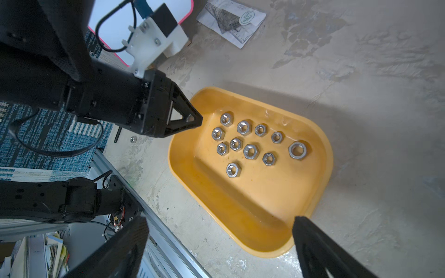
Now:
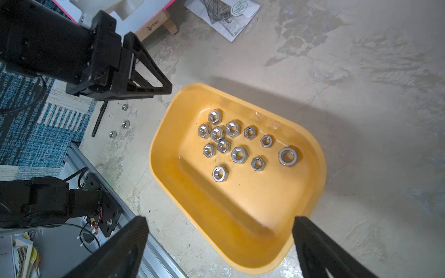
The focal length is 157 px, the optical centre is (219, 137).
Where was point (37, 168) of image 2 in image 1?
[67, 172]
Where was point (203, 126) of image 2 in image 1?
[216, 126]
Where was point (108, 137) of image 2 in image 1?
[129, 142]
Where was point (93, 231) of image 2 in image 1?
[116, 229]
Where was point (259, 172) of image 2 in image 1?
[270, 166]
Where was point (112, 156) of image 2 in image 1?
[133, 159]
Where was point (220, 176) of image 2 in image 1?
[233, 172]
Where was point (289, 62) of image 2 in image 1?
[296, 63]
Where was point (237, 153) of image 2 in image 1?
[249, 150]
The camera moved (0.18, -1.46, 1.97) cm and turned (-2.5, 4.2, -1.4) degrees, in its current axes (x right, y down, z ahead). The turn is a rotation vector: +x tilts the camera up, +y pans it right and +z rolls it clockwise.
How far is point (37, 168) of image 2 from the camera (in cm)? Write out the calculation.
Same point in image 1: (67, 172)
Lens distortion: small
Without the rotation = (67, 172) rotated by (2.5, -4.2, 1.4) degrees = (44, 163)
Disparity in x = 44 − 37 = 7 px, too small to triangulate
Estimated depth ≈ 54.6 cm
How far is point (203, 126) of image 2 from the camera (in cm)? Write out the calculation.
Same point in image 1: (216, 126)
Lens distortion: small
Without the rotation = (216, 126) rotated by (2.5, -4.2, 1.4) degrees = (205, 119)
Disparity in y = 119 − 126 = -7 px, too small to triangulate
Estimated depth ≈ 29.8 cm
